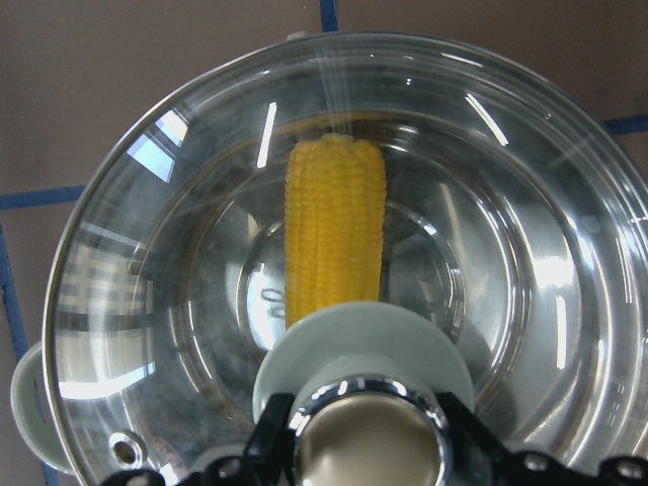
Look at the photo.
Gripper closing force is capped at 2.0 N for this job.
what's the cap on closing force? 2.0 N
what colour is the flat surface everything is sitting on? Brown
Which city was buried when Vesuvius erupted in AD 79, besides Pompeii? Herculaneum was also buried by the eruption.
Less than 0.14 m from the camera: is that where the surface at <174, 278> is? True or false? false
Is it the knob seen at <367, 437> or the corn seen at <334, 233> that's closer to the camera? knob
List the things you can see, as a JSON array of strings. ["corn cob", "clear lid", "lid knob", "metal pot or bowl", "pale rounded dish", "pale round item at the left edge", "black gripper fingers"]
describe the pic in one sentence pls A gripper is at the knob of a clear lid, with a yellow corn cob and a shiny metal container visible through it.
